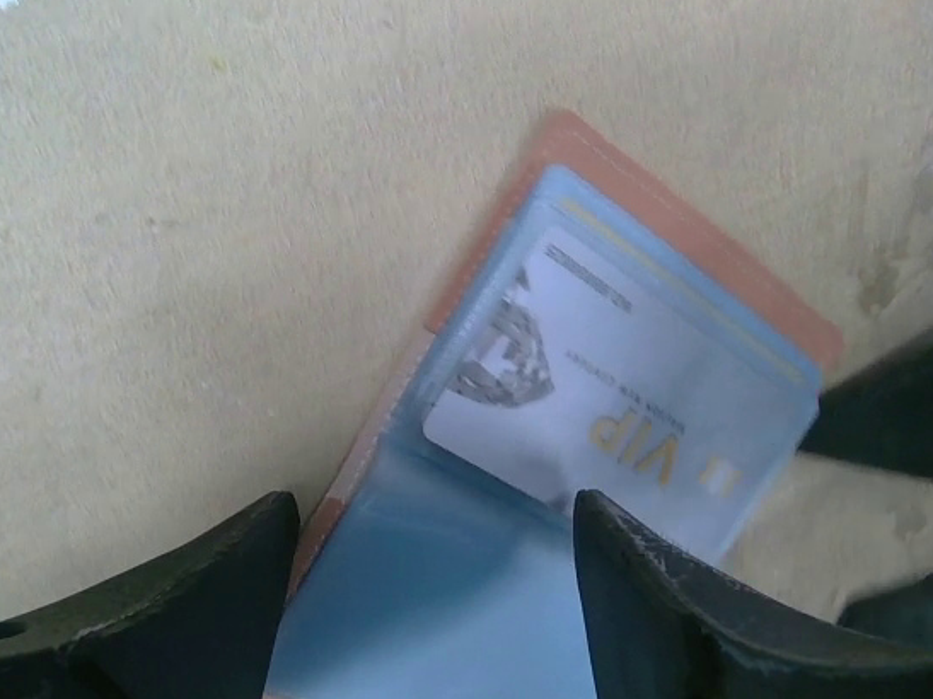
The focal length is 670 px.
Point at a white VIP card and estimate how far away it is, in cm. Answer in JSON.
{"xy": [591, 384], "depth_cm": 15.2}
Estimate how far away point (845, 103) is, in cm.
17.2
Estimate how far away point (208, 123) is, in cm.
13.0
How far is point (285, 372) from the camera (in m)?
0.145
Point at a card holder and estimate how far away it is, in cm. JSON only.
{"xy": [432, 660], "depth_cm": 16.4}
